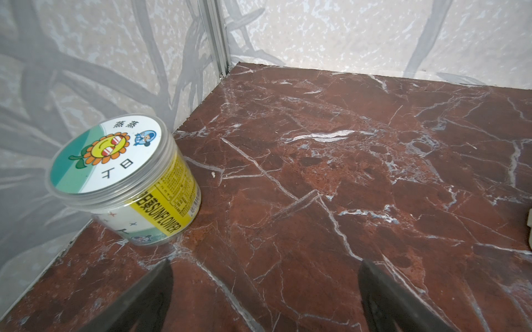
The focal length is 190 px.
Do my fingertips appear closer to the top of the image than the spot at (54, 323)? yes
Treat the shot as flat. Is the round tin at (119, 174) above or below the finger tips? above
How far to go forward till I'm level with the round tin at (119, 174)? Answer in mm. about 46 millimeters
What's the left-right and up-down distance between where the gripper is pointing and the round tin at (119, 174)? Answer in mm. 97 millimeters left; 27 millimeters up
